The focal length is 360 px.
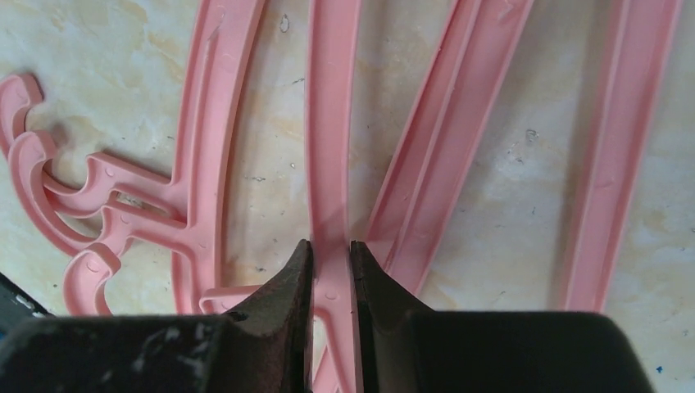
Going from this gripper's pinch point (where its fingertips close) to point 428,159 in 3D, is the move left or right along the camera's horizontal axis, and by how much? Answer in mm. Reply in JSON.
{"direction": "right", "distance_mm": 35}

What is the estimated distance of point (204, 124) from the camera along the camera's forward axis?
0.519 feet

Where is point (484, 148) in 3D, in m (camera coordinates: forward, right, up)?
(0.134, 0.052, 0.019)

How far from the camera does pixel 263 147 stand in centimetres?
16.0

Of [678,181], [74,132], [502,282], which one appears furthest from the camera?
[74,132]

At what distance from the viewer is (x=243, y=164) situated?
0.546 feet

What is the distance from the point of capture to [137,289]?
0.754 ft

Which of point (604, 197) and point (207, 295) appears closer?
point (604, 197)

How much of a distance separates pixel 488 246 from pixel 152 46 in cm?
17.0

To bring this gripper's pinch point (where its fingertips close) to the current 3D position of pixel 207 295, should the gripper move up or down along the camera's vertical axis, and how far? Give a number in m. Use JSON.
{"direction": "down", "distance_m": 0.032}

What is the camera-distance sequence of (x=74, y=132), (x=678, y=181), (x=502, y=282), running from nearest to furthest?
(x=678, y=181) → (x=502, y=282) → (x=74, y=132)

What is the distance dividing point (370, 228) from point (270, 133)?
6.1cm

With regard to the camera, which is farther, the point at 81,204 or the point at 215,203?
the point at 81,204

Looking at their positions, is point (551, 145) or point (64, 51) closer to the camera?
point (551, 145)

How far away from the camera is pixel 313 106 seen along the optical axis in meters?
0.136

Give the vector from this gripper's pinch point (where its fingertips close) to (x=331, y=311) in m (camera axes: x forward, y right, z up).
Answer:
(0.020, -0.004, -0.033)

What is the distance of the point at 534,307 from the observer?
155 mm

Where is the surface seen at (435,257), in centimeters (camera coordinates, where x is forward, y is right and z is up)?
(16.0, 4.0, -2.6)

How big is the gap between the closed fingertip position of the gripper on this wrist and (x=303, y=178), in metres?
0.036

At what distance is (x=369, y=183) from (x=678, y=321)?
0.451 feet

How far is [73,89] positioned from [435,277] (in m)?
0.201

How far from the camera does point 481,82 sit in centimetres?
12.3

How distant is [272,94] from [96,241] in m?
0.140

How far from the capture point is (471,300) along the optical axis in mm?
165

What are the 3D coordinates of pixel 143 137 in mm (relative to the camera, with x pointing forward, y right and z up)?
(176, -103, 31)

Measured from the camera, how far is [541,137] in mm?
127

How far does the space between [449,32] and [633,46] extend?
56 millimetres
